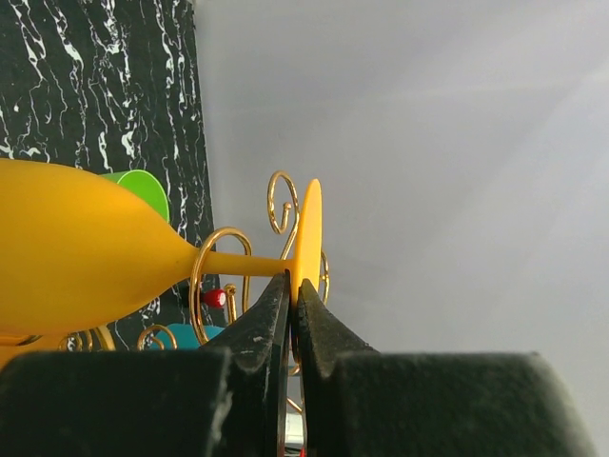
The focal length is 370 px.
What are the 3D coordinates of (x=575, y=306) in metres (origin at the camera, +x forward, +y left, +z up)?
(0.672, -0.507, -0.137)

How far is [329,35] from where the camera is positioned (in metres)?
0.739

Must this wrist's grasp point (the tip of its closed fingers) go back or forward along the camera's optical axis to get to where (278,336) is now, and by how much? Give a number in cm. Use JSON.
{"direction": "back", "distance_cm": 6.4}

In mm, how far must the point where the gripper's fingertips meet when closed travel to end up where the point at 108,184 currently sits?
90

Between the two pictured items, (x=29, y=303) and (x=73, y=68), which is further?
(x=73, y=68)

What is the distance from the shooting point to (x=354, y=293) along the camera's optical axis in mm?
803

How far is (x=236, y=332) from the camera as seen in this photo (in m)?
0.085

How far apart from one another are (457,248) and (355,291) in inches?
8.85

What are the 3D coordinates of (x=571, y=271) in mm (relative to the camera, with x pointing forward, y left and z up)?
(664, -494, -73)

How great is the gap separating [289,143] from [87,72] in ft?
1.313

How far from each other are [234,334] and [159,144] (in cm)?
63.2

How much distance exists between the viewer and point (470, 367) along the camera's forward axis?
3.2cm

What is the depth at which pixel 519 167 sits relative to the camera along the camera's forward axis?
66.3cm

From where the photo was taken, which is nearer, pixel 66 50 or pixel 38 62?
pixel 38 62

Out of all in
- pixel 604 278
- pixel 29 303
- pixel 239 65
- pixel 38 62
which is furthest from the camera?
pixel 239 65

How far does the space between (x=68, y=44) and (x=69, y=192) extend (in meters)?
0.446

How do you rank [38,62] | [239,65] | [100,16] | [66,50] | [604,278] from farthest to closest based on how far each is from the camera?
[239,65] > [604,278] > [100,16] > [66,50] > [38,62]

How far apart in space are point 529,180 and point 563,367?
0.362m

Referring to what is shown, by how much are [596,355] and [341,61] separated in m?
0.732

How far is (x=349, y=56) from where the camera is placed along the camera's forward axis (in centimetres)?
73.2

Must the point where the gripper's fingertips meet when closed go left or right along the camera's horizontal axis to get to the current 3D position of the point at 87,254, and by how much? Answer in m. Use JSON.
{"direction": "left", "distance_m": 0.080}

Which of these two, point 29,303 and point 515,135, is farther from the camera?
point 515,135

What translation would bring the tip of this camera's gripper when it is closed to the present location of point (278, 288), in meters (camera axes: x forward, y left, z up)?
(-0.030, 0.004, 0.000)

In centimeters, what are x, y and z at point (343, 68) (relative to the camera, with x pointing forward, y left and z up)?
(73.8, -9.2, 32.4)

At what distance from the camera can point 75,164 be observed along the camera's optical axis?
1.580 feet

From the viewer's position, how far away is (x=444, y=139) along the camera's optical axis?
696 mm

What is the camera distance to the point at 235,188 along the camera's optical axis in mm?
851
